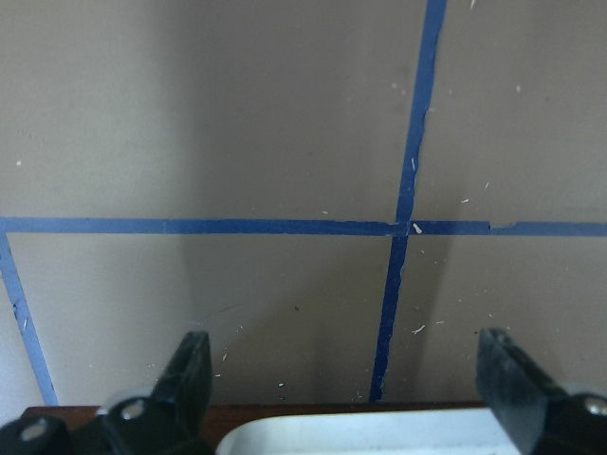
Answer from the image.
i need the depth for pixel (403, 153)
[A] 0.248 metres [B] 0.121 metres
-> [A] 0.248 metres
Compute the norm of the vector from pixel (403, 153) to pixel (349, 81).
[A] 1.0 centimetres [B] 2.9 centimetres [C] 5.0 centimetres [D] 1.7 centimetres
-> [C] 5.0 centimetres
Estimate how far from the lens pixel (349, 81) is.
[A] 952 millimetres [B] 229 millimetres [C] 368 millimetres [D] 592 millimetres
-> [B] 229 millimetres
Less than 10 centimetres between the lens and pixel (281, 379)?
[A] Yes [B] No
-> [B] No
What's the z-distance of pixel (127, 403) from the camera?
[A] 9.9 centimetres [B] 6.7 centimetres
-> [A] 9.9 centimetres
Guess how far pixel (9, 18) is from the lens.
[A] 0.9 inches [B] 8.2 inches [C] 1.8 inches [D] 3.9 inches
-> [B] 8.2 inches
